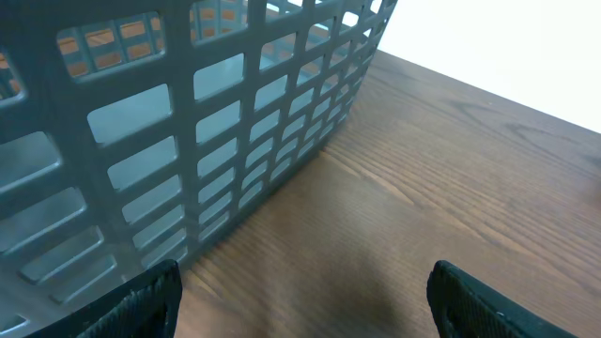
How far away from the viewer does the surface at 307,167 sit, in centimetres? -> 32.5
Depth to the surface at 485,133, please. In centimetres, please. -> 42.9
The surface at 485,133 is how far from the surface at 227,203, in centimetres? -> 39.2
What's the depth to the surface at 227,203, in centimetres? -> 19.6
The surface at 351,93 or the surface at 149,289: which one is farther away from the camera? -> surface at 351,93
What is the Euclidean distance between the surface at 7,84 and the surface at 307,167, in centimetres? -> 27.6
